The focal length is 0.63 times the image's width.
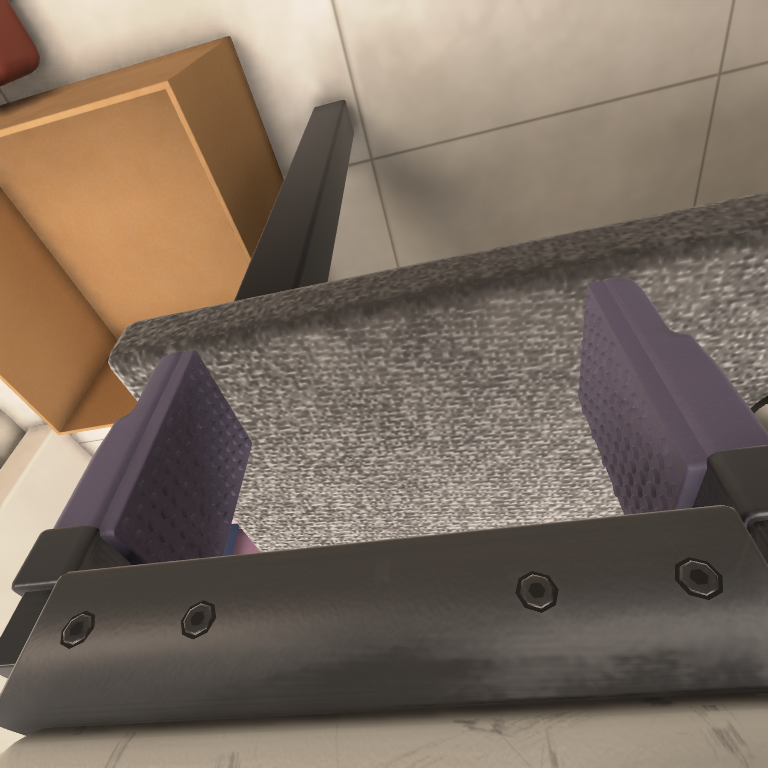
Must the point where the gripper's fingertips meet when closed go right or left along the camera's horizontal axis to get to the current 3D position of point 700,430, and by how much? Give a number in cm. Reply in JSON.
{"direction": "right", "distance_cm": 4.6}

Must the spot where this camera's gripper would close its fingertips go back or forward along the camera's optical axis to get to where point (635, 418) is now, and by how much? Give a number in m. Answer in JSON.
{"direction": "back", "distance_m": 0.038}

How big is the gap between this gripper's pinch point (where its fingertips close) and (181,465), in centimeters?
5.6

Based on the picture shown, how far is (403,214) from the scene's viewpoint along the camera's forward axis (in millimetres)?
1004

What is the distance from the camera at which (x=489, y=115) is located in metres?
0.88

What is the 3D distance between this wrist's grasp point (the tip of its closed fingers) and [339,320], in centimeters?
18.0

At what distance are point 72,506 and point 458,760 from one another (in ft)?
0.27

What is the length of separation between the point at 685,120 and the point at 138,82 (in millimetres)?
886

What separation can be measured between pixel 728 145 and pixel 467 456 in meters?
0.91

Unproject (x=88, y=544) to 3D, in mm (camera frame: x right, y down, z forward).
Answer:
(-51, 28, 86)

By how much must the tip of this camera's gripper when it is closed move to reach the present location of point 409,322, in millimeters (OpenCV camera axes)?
(13, -35, 172)

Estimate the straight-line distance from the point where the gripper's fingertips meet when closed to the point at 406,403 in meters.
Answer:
0.22

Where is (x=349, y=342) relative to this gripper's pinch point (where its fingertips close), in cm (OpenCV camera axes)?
(-2.5, -2.4, 18.3)

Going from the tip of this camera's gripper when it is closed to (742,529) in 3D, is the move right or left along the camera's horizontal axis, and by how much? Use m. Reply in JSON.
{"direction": "right", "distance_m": 0.040}

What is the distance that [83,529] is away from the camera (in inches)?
3.43

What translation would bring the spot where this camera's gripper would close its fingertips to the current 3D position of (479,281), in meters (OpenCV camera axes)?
(0.053, -0.058, 0.161)

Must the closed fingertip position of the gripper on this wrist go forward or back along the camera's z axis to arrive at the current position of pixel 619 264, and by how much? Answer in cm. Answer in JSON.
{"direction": "forward", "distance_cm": 14.6}

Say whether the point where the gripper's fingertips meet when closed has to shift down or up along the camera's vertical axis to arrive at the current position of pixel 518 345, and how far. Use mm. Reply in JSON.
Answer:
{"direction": "up", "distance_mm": 22}

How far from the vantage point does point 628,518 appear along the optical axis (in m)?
0.06

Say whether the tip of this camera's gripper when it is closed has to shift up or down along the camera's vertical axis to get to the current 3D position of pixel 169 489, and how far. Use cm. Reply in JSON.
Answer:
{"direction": "down", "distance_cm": 2.5}
